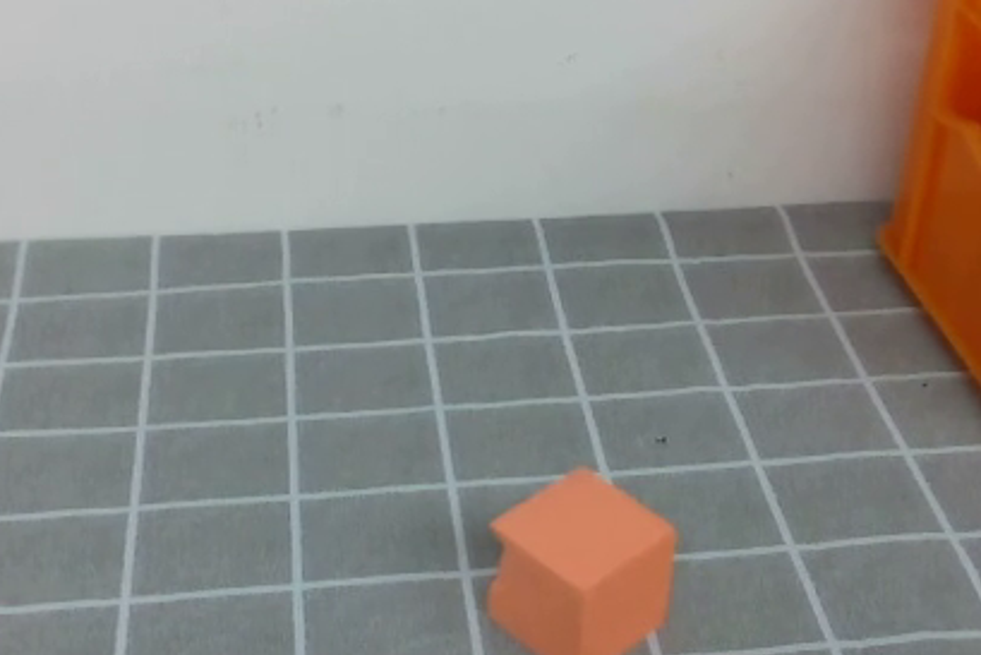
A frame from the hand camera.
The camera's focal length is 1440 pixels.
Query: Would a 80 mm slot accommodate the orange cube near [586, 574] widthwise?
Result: Yes
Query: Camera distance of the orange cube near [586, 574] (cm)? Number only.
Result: 38.0
